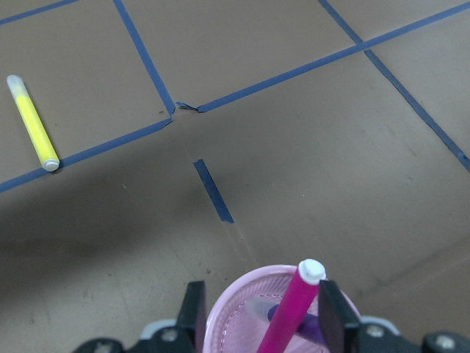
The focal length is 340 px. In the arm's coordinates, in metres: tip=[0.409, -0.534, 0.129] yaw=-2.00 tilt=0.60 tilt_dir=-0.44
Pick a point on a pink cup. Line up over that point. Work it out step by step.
Pink cup: at (233, 331)
Spot straight below the gripper: (255, 319)
Offset right in the image ≈ -0.015 m
Offset up in the image ≈ -0.007 m
Image right, in the arm's axes = (cos(yaw), sin(yaw)) = (cos(-2.00), sin(-2.00)) = (-0.416, -0.909)
Image up, in the arm's axes = (-sin(yaw), cos(yaw)) = (0.909, -0.416)
Move = offset right × image right + offset up × image up = -0.015 × (-0.416, -0.909) + (-0.007) × (0.909, -0.416) = (0.000, 0.017) m
Goal = tip + move = (0.409, -0.534) + (0.000, 0.017) = (0.409, -0.517) m
Length of the move = √(0.000² + 0.017²) = 0.017 m
Lined up before moving (within 0.02 m)? 0.017 < 0.02, so yes
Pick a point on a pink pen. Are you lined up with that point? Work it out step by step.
Pink pen: at (301, 293)
Spot straight below the gripper: (255, 319)
Offset right in the image ≈ 0.022 m
Offset up in the image ≈ 0.006 m
Image right, in the arm's axes = (cos(yaw), sin(yaw)) = (cos(-2.00), sin(-2.00)) = (-0.416, -0.909)
Image up, in the arm's axes = (-sin(yaw), cos(yaw)) = (0.909, -0.416)
Move = offset right × image right + offset up × image up = 0.022 × (-0.416, -0.909) + 0.006 × (0.909, -0.416) = (-0.004, -0.022) m
Goal = tip + move = (0.409, -0.534) + (-0.004, -0.022) = (0.405, -0.556) m
Length of the move = √((-0.004)² + (-0.022)²) = 0.022 m
Lined up (within 0.02 m)? 0.022 ≥ 0.02, so no
